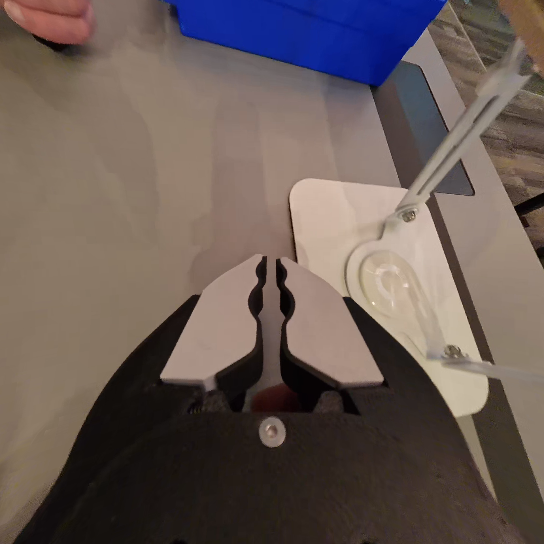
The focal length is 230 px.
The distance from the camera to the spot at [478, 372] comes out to 15.0 cm.
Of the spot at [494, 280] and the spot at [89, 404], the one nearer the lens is the spot at [89, 404].
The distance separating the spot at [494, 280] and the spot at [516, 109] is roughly 324.0 cm.
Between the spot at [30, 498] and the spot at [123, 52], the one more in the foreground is the spot at [30, 498].
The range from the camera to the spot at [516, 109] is 218.1 cm.
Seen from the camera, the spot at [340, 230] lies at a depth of 22.2 cm.
